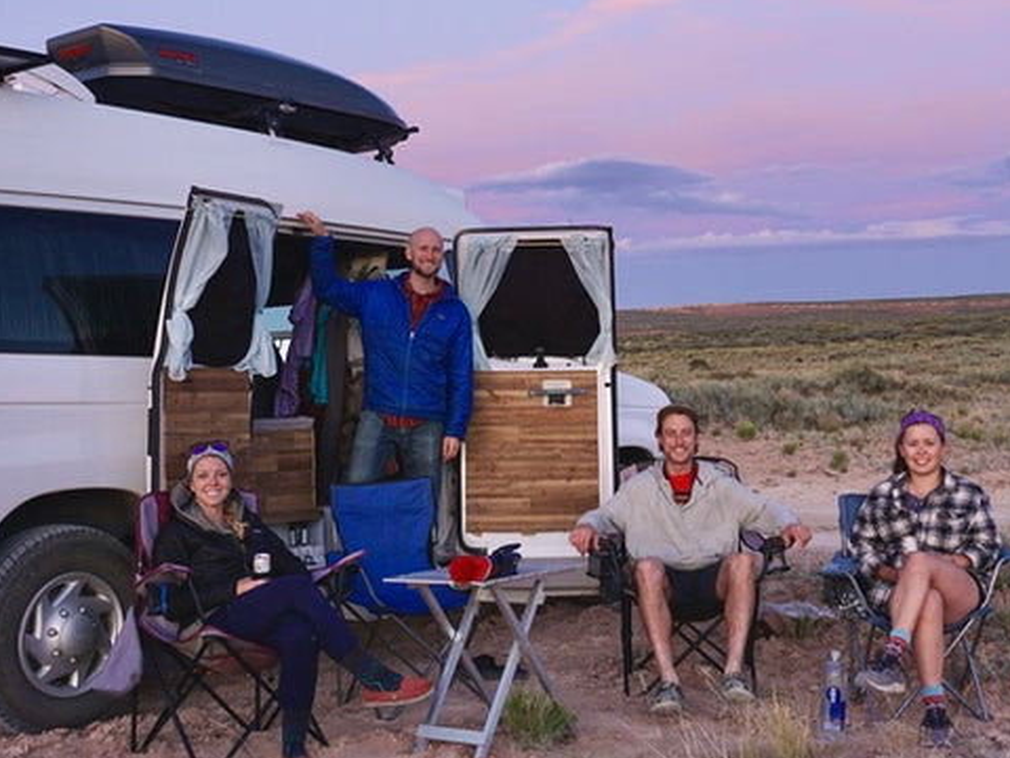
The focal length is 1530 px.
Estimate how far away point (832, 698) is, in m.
5.61
